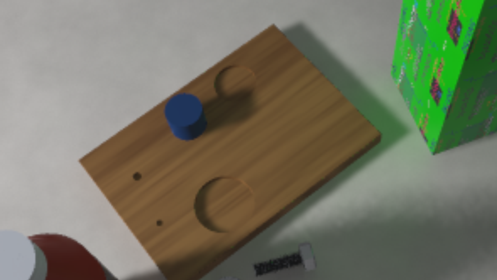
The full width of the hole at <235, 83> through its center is 2.9cm.
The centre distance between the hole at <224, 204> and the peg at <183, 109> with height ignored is 6.3cm.
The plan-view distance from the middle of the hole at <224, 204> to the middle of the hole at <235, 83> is 8.8cm.
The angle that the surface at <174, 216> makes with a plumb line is 90 deg.
